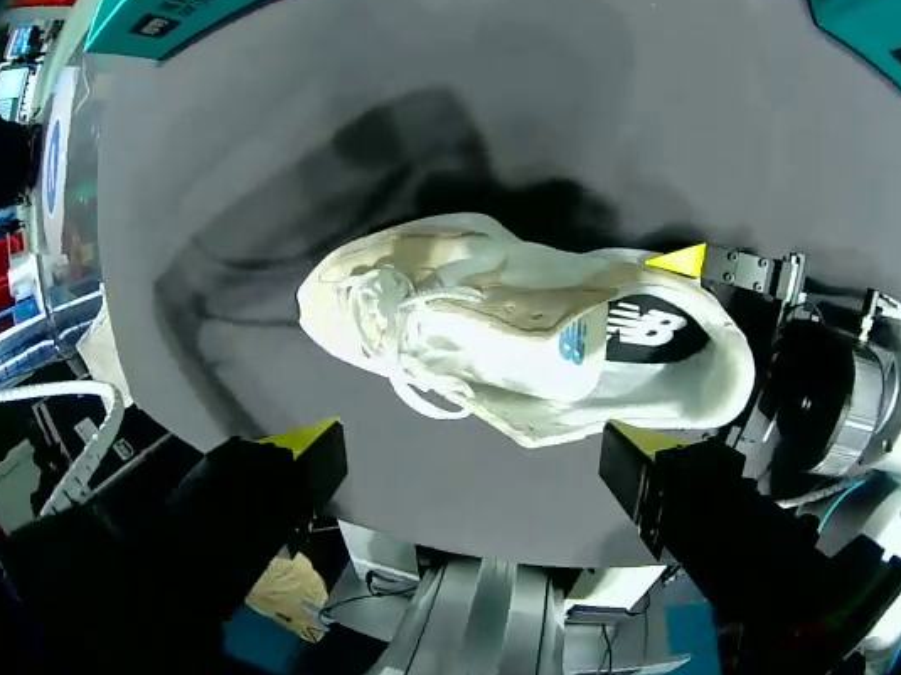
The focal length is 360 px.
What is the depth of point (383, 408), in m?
0.304
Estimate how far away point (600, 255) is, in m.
0.235
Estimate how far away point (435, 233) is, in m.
0.215
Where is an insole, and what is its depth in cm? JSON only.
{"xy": [649, 332], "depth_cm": 20.3}
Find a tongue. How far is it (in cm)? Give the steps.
Position in the image: (556, 367)
Opposite edges: (425, 362), (605, 351)
Size in pixels = √((605 − 425)² + (362 − 351)²) = 180 px
Physical size ≈ 9.5 cm
Distance = focal length × physical size ÷ size in pixels = 360 × 9.5 ÷ 180 = 19.0 cm
